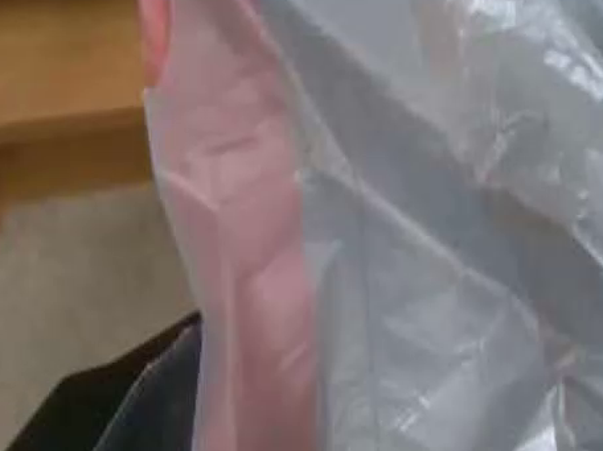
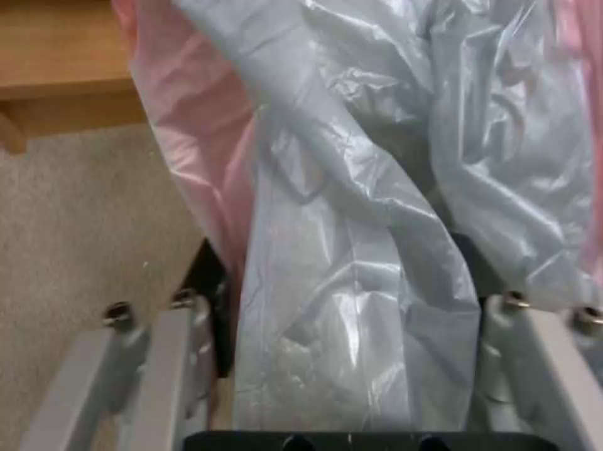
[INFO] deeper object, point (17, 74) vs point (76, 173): point (76, 173)
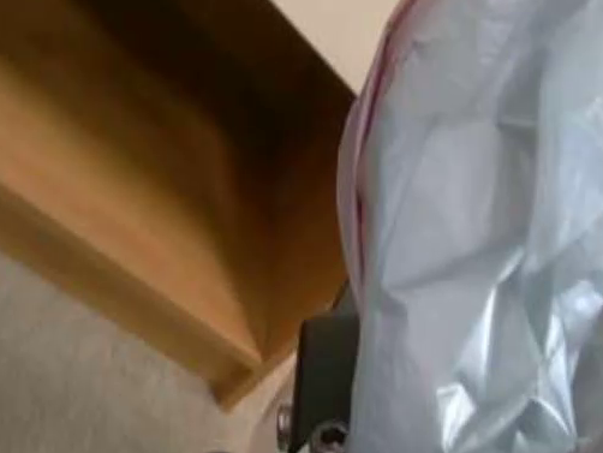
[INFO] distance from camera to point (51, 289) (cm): 47.8
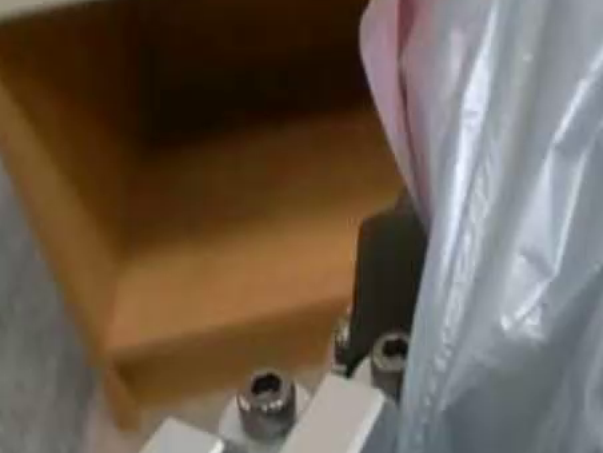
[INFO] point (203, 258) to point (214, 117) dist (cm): 15.7
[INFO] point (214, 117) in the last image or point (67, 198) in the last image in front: point (67, 198) in the last image
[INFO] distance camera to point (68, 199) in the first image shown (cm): 47.4
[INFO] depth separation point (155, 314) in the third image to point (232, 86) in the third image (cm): 17.9
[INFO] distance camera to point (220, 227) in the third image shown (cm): 56.3
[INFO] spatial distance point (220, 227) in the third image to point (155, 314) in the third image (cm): 9.6
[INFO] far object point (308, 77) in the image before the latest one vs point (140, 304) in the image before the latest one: point (308, 77) in the image before the latest one
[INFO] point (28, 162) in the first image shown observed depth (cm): 45.1
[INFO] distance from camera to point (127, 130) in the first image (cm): 44.8
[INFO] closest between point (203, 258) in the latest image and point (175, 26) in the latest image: point (203, 258) in the latest image
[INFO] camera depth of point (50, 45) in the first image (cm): 44.5
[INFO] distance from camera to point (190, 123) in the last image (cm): 66.3
